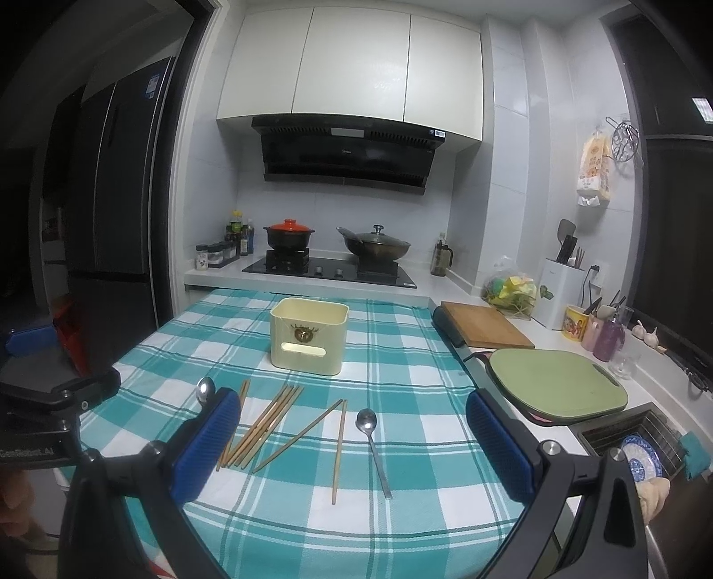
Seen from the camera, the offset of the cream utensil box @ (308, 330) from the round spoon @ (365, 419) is 110 millimeters to the left, 143 millimeters up and 106 millimeters forward.
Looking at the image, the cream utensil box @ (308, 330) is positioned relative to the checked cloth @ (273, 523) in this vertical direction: up.
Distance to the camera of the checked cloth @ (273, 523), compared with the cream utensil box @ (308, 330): closer.
